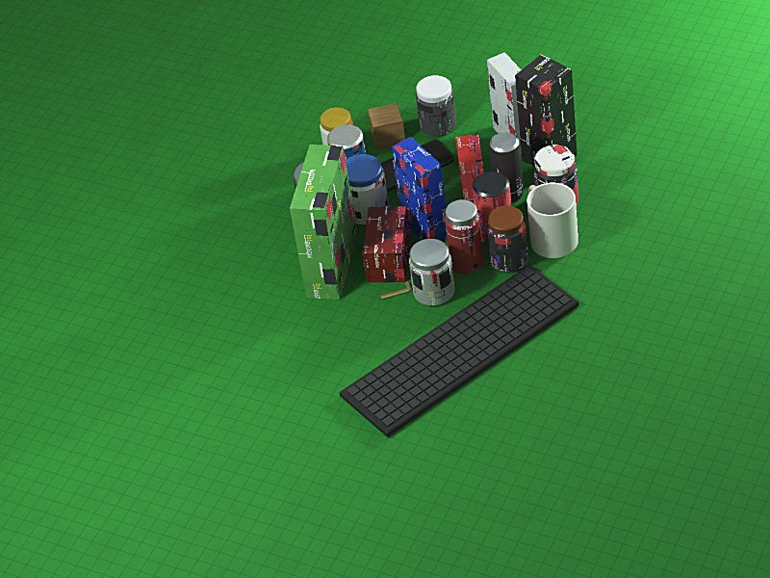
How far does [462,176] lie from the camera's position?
13.674 feet

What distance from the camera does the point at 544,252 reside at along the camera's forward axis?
13.273 feet

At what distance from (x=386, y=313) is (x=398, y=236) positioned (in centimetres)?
14.1

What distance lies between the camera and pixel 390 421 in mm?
3795

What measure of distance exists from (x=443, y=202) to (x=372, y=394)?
40.8cm

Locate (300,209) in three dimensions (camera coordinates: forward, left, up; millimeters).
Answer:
(3884, 145, 136)

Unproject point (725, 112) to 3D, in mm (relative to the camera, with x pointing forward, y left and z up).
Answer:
(4272, -642, 333)

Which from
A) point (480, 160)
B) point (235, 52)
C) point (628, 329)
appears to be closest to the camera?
point (628, 329)

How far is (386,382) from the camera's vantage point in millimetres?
3857

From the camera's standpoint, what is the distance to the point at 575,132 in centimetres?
418.8

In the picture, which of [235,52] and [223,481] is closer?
[223,481]

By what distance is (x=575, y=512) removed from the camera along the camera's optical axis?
363.9 centimetres

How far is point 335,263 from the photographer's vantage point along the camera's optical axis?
3.98 metres

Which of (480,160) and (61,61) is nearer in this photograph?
(480,160)

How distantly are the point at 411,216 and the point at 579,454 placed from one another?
61.8 centimetres

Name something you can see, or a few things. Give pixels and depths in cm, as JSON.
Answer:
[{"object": "jar", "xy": [366, 185], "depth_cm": 408.9}]

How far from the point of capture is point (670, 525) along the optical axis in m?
3.60

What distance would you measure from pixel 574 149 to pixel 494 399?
0.61m
